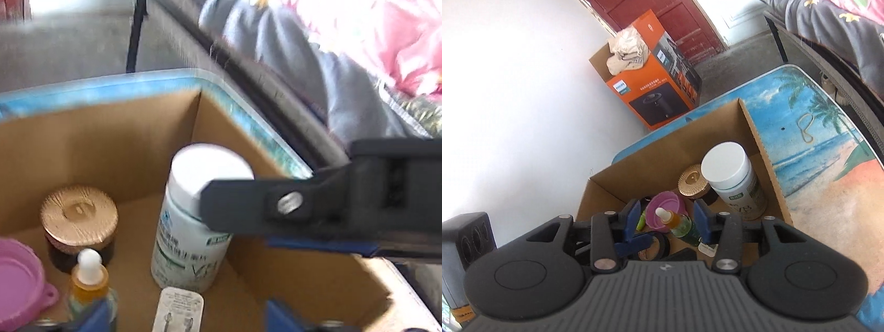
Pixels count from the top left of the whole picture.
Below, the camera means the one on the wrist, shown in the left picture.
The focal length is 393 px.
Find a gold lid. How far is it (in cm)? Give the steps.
Position in the image: (79, 222)
Endpoints: (43, 227), (116, 209)
Span in the image = √((116 - 43)² + (227 - 209)²) = 75 px
Real span ≈ 5.5 cm
Depth = focal length · real span / span in the image = 393 · 5.5 / 75 = 28.8 cm
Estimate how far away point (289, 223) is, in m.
0.109
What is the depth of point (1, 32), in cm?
153.3
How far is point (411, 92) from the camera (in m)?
0.563
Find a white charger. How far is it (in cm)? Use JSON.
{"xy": [175, 330], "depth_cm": 22.3}
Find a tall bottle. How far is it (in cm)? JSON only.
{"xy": [187, 243], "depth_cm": 24.8}
